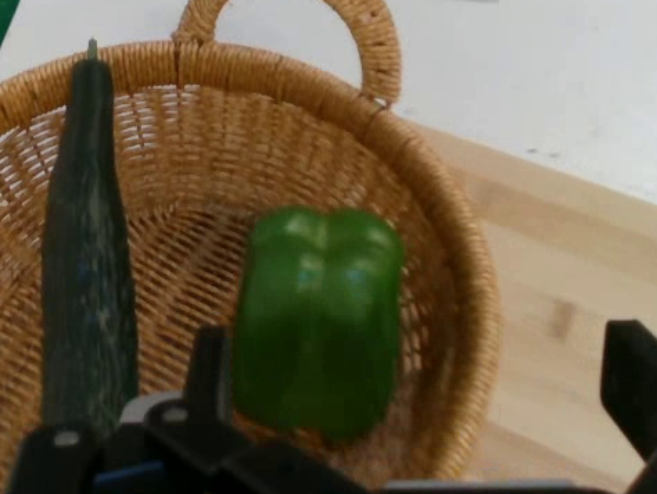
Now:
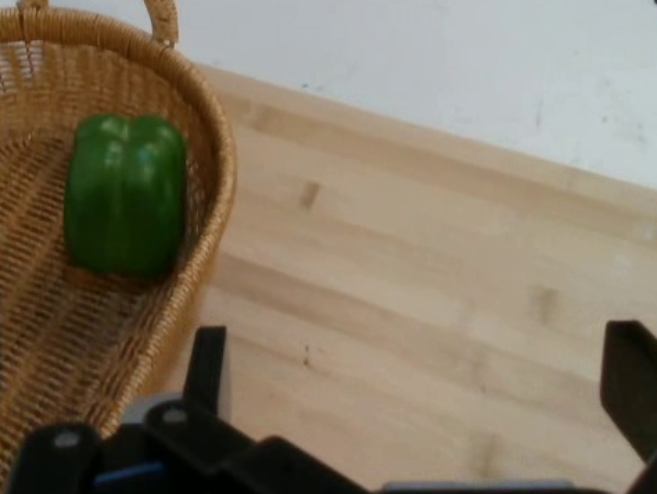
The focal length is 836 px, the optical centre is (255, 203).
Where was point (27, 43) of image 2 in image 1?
[179, 87]
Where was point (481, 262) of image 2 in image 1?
out of view
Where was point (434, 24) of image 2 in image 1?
out of view
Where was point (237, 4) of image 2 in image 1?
[433, 33]
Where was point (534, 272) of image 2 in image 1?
out of view
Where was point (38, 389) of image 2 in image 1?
out of view
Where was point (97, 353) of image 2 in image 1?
out of view
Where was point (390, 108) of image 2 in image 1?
out of view
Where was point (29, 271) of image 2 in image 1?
hidden
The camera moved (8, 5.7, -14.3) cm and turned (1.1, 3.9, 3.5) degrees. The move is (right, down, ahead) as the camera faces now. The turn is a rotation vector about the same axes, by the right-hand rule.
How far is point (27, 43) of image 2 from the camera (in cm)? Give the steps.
In image 1: (179, 87)
Lens distortion: small
With the camera's turn undone = (179, 87) rotated by (-1.1, -3.9, -3.5) degrees = (115, 109)
Shift in x = 115 - 27 = 88 px
Pixels from centre = 115 - 255 = -140 px
Depth = (focal length * move right - pixels from centre * move ahead) / shift = (836 * 8 - (-140) * (-14.3)) / 88 = (6688 - 2002) / 88 = 4686 / 88 = 53.2 cm
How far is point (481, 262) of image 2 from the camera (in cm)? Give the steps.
In image 1: out of view, so can't triangulate
Depth by eye ≈ 49.7 cm
